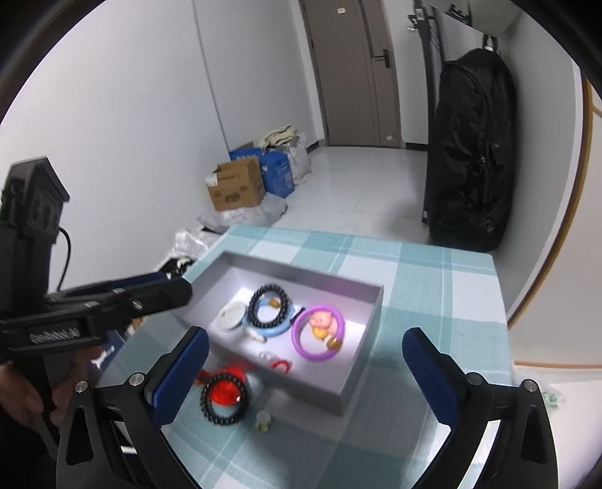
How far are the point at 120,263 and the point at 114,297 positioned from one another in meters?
1.02

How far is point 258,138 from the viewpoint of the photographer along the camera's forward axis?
4.930 feet

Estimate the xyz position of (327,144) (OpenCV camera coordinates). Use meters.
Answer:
(0.240, -1.331, 2.403)

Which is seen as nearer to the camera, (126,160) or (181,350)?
(181,350)

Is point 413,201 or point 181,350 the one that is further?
point 413,201

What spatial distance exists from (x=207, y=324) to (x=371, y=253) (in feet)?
0.76

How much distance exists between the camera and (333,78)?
6.012 ft

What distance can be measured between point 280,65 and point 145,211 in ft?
5.44

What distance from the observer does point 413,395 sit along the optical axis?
0.16 m

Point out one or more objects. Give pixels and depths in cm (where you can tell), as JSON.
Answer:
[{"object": "grey open box", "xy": [353, 362], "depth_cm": 13.3}, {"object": "white round tin", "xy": [231, 315], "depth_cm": 25.7}, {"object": "tiny charm", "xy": [262, 420], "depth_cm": 15.5}, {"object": "black bead bracelet", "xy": [269, 306]}]

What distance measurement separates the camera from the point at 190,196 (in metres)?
1.10

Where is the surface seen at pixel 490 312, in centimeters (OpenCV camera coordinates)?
(20.4, 5.7, 19.3)

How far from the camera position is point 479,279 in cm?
23.0

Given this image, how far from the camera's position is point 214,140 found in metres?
1.14

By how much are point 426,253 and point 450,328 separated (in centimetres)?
12.1

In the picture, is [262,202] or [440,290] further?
[262,202]

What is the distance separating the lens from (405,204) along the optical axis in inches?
47.78

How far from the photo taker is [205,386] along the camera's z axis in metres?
0.18
